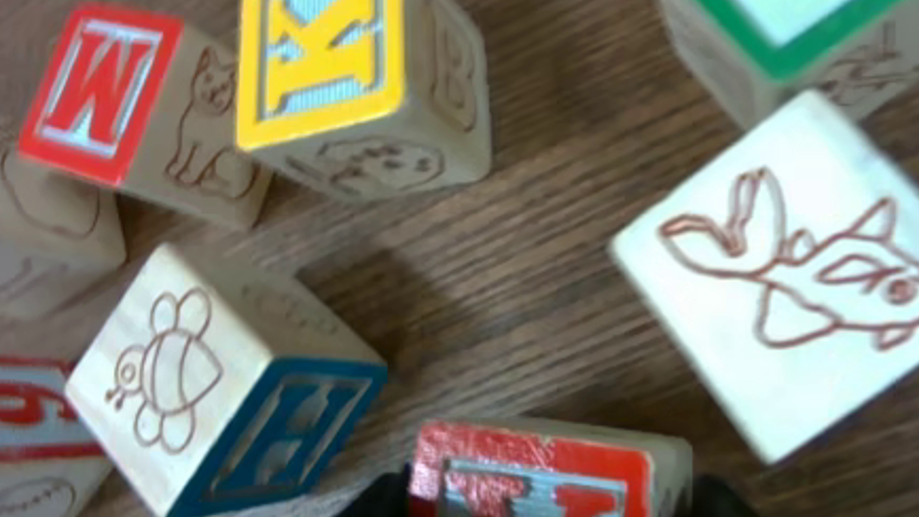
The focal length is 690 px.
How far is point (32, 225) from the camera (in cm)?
13.2
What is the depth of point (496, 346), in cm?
11.6
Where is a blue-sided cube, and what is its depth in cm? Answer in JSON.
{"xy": [225, 384], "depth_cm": 9.6}
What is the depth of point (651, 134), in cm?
11.5
